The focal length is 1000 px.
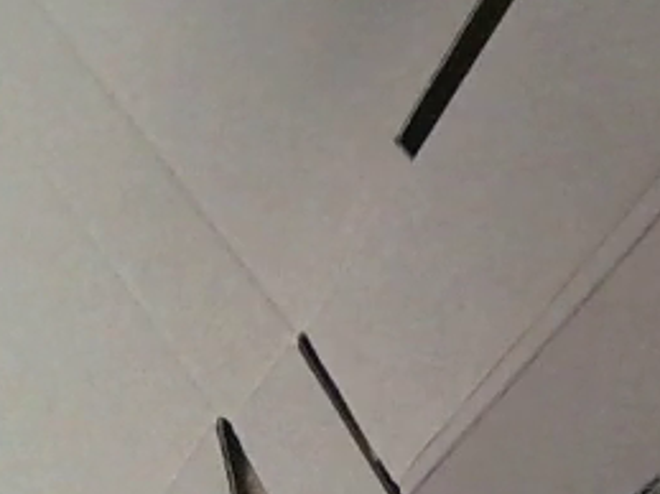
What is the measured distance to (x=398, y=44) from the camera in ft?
0.459

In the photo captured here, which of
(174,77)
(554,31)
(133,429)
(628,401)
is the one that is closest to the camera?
(628,401)

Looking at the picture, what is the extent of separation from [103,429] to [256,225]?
7.2 cm

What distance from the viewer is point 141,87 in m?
0.190

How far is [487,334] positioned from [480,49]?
1.51 inches

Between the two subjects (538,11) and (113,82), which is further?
(113,82)

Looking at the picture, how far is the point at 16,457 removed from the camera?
245 millimetres

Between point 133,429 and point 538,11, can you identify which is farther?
point 133,429

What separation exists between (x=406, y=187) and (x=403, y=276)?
0.014 meters

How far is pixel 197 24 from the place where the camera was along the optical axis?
0.174 m

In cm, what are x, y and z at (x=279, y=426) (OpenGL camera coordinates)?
(-0.9, -3.1, -17.5)

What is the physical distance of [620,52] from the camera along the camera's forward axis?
0.369 ft

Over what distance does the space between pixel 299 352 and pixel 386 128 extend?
0.045 m

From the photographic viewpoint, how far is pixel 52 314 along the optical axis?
0.225m

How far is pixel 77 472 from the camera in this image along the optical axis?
0.753ft

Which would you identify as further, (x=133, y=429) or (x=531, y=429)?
(x=133, y=429)

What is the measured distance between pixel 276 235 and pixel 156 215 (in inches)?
1.38

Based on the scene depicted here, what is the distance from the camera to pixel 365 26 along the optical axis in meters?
0.144

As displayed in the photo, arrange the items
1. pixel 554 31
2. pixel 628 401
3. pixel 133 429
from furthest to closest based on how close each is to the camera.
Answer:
pixel 133 429 > pixel 554 31 > pixel 628 401

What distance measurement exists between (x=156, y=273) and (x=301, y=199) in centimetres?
4.7

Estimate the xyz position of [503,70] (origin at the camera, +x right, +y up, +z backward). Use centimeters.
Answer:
(2.2, 2.3, -12.6)

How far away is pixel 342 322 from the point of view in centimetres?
16.1

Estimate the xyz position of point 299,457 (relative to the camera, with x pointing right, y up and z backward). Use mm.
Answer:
(-5, -36, -171)
